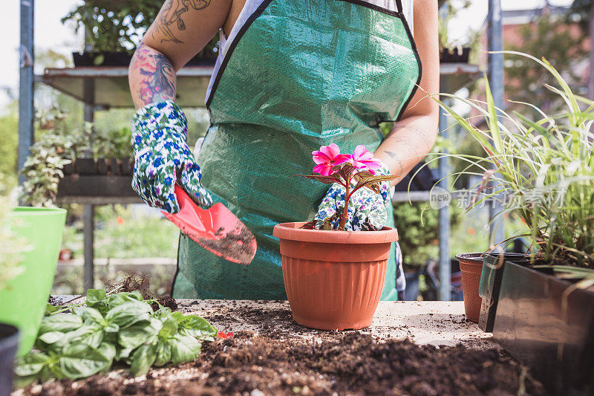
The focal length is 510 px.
Query: Judging from the image, how far is the red trowel at pixel (214,229) from the terracotta pot at pixel (333,273)?
A) 11.3cm
B) 30.5cm
C) 18.6cm
Result: C
Query: How far does the camera sit from the floral gardening glove at pixel (164,157)?
A) 125.2cm
B) 73.4cm
Result: B
Query: Is the camera closer to the terracotta pot at pixel (333,273) than to pixel (15,221)?
A) Yes
B) No
Result: B
Query: What is the distance between the camera and the red trowel at pixel (214,229)?
A) 73.4cm
B) 35.5cm
Result: A
Query: Is the camera more than 40cm away from pixel (233,124)?
A) Yes
B) No
Result: A
Query: So how far away from us is pixel (298,261) in this picture?
A) 192.1cm
B) 41.7cm
C) 69.4cm
D) 115.5cm
Result: C
Query: Estimate depth: pixel (12,307).
A) 48.1cm
B) 27.4cm
C) 84.7cm
Result: A
